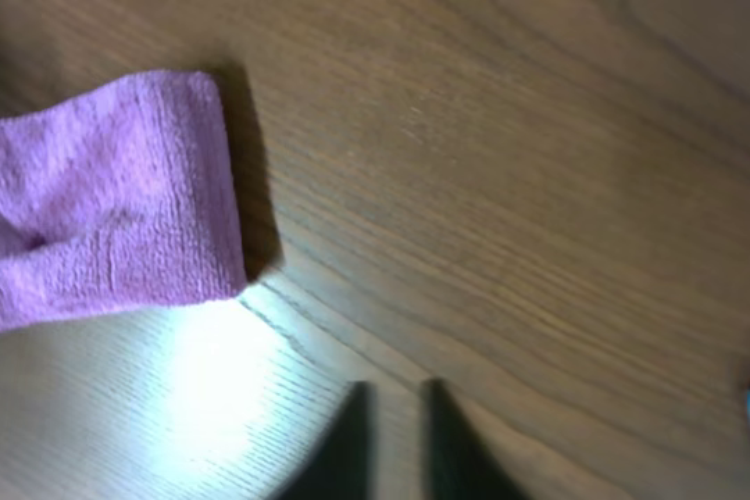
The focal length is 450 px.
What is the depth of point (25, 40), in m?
0.254
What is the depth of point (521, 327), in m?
0.245
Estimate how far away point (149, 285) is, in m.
0.215
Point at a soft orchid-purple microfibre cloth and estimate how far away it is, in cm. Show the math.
Position in the image: (96, 222)
Endpoints: (68, 101), (101, 312)
Apparent size = √((101 − 68)² + (312 − 101)²) = 214 px
Physical size ≈ 10.4 cm
Distance from the camera = focal length × physical size ÷ apparent size = 450 × 10.4 ÷ 214 = 21.9 cm
